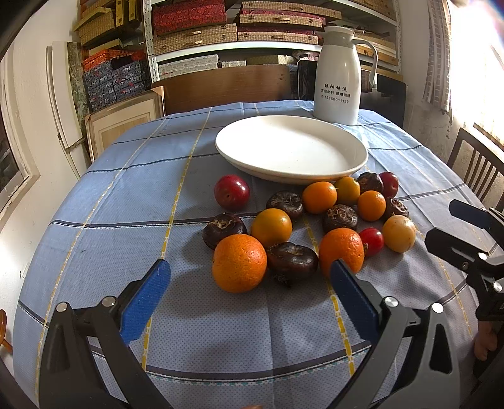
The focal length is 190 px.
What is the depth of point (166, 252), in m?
0.189
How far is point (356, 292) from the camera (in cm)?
7.6
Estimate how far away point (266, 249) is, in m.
0.161
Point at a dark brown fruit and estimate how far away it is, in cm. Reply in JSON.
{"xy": [224, 225], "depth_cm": 19.0}
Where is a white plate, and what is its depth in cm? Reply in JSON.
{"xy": [277, 148], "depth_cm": 33.5}
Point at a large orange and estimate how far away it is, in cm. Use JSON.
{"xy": [238, 267], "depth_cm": 13.0}
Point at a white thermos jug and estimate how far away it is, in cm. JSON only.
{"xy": [336, 103], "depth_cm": 43.3}
